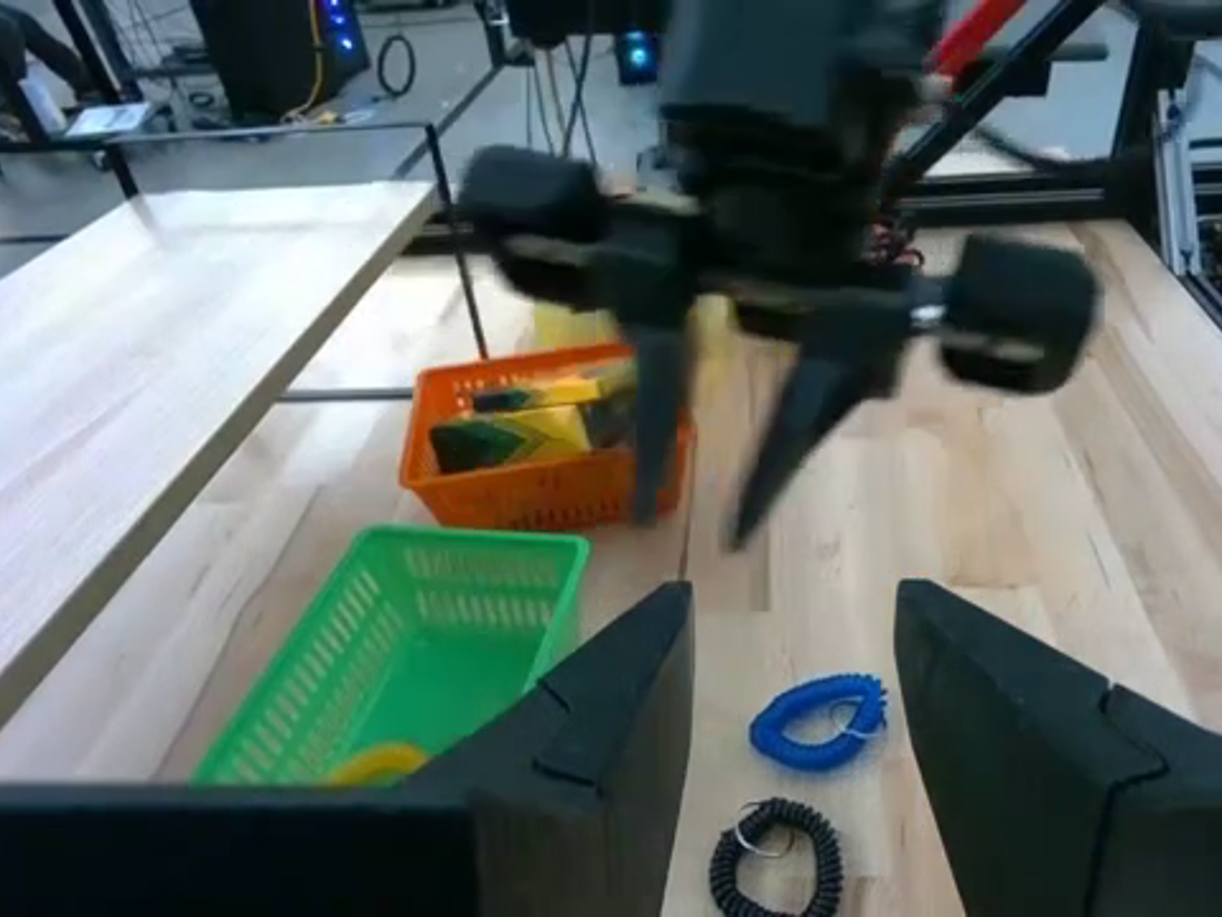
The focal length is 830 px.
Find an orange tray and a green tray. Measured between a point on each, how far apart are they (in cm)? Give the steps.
Orange tray: at (561, 495), depth ≈ 44.2 cm
Green tray: at (439, 625), depth ≈ 40.3 cm
Gap across the image ≈ 8.1 cm
Depth gap = 44.2 - 40.3 = 3.9 cm
Total distance = √(gap across the image² + depth gap²) = √(8.1² + 3.9²) = 9.0 cm
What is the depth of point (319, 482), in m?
0.508
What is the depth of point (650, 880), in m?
0.076
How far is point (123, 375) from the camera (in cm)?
33.7
